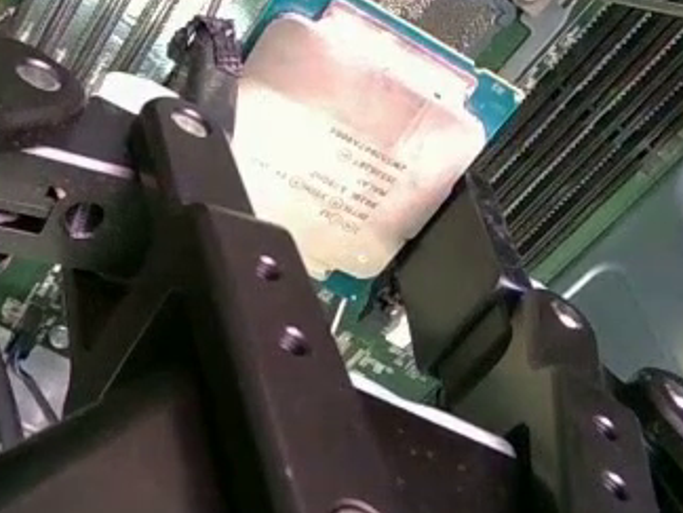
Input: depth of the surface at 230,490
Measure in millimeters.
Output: approximately 70 mm
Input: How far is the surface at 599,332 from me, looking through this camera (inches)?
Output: approximately 9.1 in
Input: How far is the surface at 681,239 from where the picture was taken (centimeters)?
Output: approximately 22.3 cm
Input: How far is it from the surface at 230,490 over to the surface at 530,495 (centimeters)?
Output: approximately 3.7 cm
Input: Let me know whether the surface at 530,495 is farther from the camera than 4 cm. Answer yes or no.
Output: yes
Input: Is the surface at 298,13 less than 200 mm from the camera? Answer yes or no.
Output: yes
